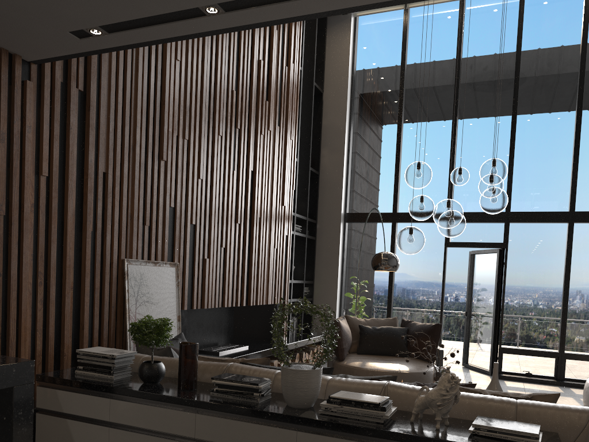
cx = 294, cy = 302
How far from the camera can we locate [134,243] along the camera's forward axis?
4.15 meters

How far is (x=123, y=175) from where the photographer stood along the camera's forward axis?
13.1ft

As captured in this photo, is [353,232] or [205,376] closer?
[205,376]

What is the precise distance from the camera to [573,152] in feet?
23.7

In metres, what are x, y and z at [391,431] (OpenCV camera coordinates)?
(0.43, 0.57, 2.24)

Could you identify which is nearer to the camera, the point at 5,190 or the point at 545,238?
the point at 5,190

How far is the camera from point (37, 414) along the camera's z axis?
3.09 m

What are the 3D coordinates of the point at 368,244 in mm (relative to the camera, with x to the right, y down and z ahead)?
(1252, -994, 8531)

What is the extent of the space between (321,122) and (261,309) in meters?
3.63

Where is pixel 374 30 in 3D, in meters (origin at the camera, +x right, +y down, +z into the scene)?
(1.34, -4.54, 8.40)

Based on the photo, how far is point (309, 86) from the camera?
8065 mm

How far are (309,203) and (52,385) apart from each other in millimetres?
6203

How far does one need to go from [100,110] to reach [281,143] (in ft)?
10.9

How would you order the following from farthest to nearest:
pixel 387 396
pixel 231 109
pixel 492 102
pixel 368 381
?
pixel 492 102
pixel 231 109
pixel 368 381
pixel 387 396

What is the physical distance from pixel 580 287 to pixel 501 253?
1.19 metres

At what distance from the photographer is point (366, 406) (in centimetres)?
240

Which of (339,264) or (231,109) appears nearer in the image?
(231,109)

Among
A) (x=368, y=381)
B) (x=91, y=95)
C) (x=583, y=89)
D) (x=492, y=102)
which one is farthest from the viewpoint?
(x=492, y=102)

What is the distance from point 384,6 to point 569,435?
2176 mm

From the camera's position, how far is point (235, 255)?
5745 mm

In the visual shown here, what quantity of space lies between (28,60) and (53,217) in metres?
0.98

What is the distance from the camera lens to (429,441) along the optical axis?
2.18 meters

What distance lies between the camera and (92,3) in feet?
8.03
